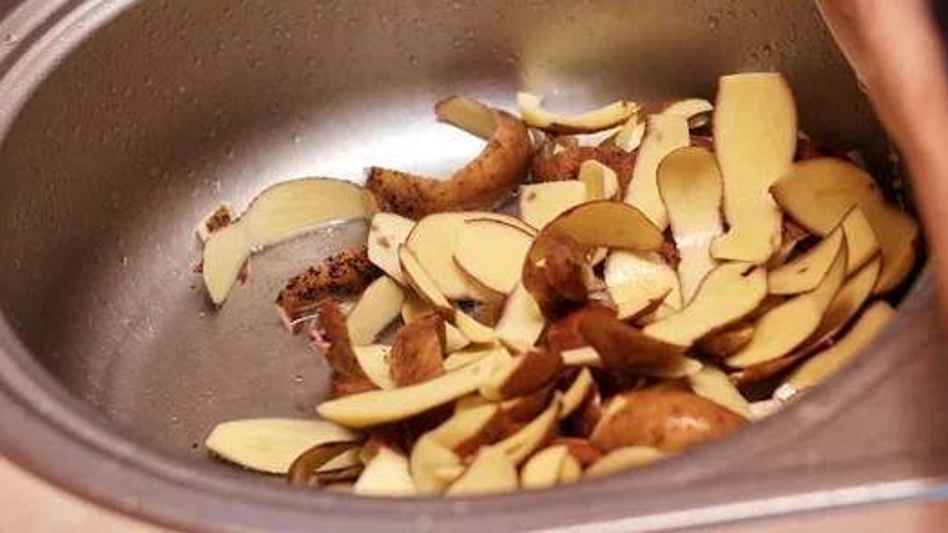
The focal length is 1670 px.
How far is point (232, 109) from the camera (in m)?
0.748
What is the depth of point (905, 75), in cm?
46.8
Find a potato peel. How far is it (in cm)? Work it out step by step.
Position in the image: (280, 223)
Opposite edges: (202, 267), (354, 184)
Span in the image = √((354 − 202)² + (267 − 184)²) = 173 px
True span ≈ 7.5 cm
Distance from the camera = focal length × true span / span in the image = 1670 × 7.5 / 173 = 72.4 cm
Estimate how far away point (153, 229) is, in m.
0.724
